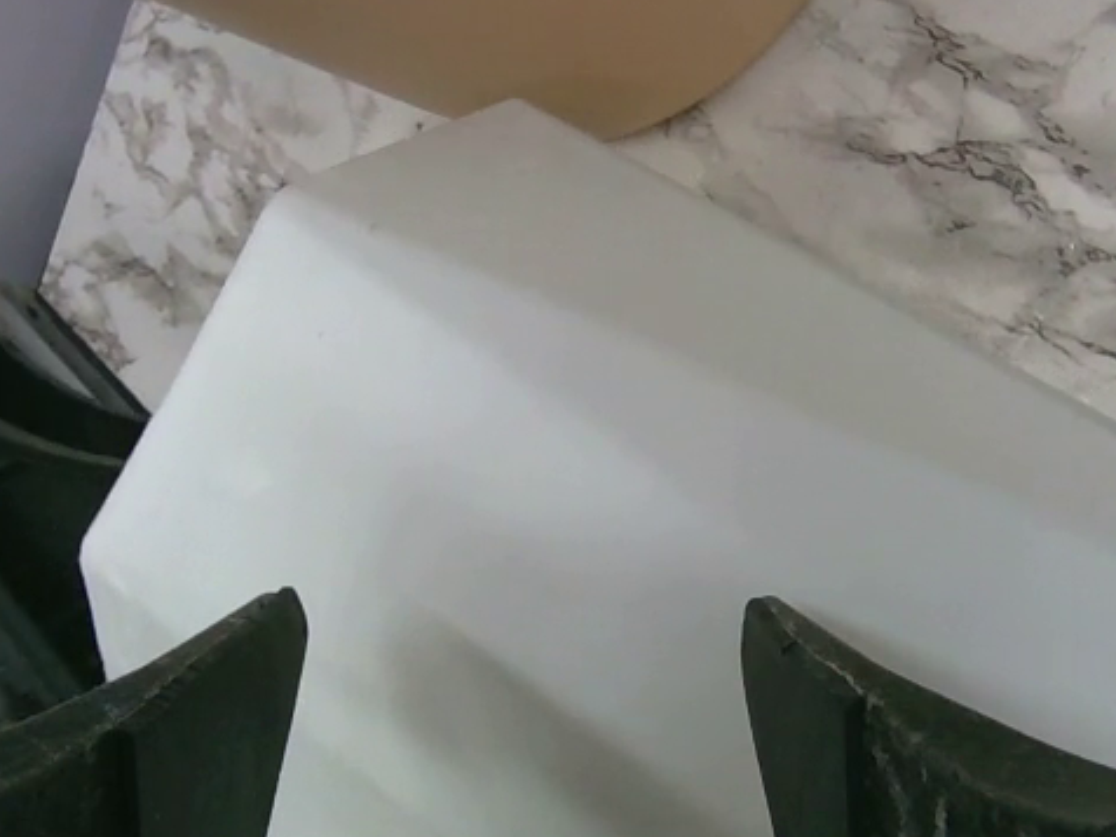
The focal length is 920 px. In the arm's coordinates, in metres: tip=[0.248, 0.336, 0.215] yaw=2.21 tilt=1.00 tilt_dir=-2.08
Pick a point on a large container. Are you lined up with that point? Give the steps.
Large container: pixel (610, 29)
Going straight down, the gripper lands at: (563, 610)
Offset right in the image ≈ -0.045 m, ignoring height (the point only appears right of the landing spot because of the viewpoint)
Offset up in the image ≈ 0.158 m
Image right, in the arm's axes = (cos(yaw), sin(yaw)) = (cos(2.21), sin(2.21)) = (-0.597, 0.803)
Image up, in the arm's axes = (-sin(yaw), cos(yaw)) = (-0.803, -0.597)
Move = offset right * image right + offset up * image up = -0.045 * (-0.597, 0.803) + 0.158 * (-0.803, -0.597) = (-0.100, -0.130) m
Target = tip + move = (0.248, 0.336) + (-0.100, -0.130) = (0.148, 0.206) m
Distance to move = sqrt((-0.100)^2 + (-0.130)^2) = 0.164 m
Lined up (within 0.02 m)? 0.164 >= 0.02, so no
